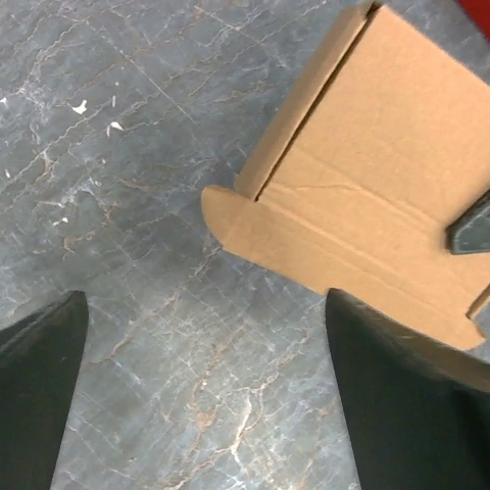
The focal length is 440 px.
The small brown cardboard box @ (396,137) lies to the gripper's right.
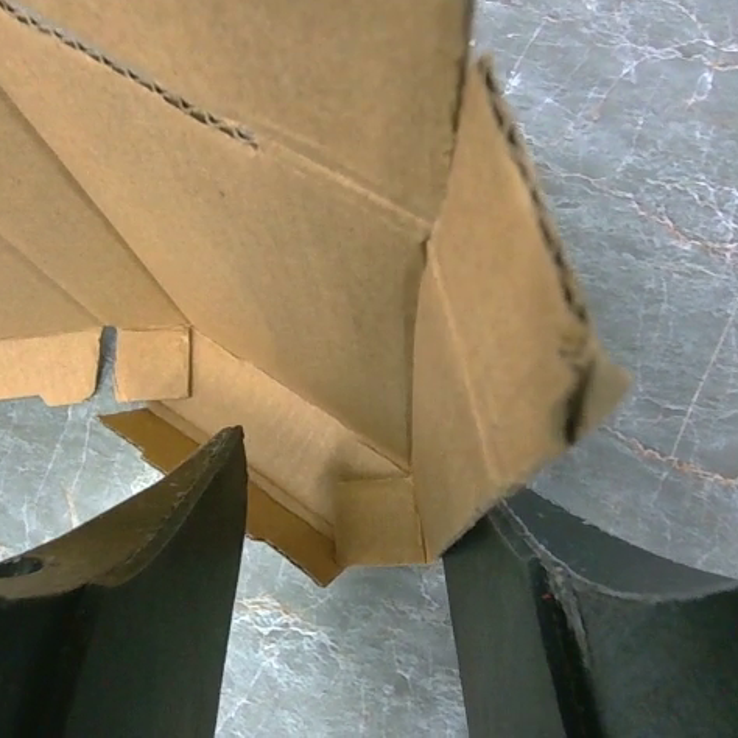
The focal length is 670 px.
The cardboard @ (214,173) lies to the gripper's left.
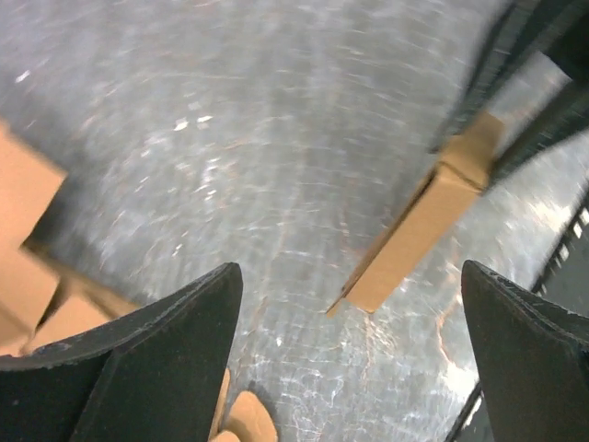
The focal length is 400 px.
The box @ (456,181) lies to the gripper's right.
